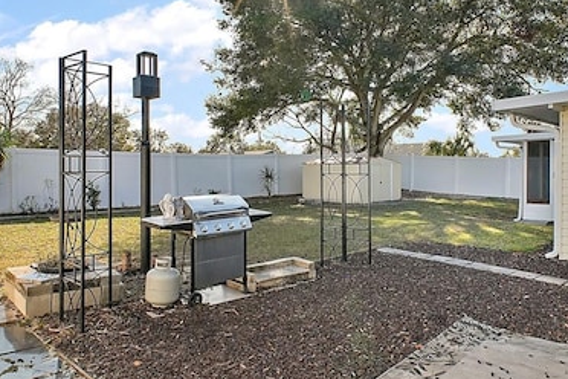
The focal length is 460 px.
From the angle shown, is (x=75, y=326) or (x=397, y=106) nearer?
(x=75, y=326)

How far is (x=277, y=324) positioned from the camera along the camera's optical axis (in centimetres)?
393

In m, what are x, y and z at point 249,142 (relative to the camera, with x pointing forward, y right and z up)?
(21.06, -1.46, 2.09)

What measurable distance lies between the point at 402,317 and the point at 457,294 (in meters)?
0.96

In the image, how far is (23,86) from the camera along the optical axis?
56.4ft

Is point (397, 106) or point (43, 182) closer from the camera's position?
point (43, 182)

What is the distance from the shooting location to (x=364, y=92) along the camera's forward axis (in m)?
14.3

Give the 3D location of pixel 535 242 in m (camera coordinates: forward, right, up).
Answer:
(7.64, 4.37, -0.91)

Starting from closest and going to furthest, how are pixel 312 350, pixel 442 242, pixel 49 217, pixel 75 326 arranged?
pixel 312 350 < pixel 75 326 < pixel 442 242 < pixel 49 217

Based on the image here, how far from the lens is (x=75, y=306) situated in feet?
14.4

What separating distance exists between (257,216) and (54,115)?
1502 cm

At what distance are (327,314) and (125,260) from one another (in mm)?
2819

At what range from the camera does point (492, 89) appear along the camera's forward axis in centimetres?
1366

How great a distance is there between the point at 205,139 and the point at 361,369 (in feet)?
59.6

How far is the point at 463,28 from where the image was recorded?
14125 mm

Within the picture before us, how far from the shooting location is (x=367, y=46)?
13243mm

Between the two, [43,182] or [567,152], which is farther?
[43,182]

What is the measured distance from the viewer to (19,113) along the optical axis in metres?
17.3

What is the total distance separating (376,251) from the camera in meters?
6.99

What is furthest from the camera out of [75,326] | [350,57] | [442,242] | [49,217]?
[350,57]

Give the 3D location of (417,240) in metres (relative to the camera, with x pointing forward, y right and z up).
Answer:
(7.88, 2.35, -0.89)

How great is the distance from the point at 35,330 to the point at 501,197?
15572mm

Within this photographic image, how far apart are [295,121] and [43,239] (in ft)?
35.6
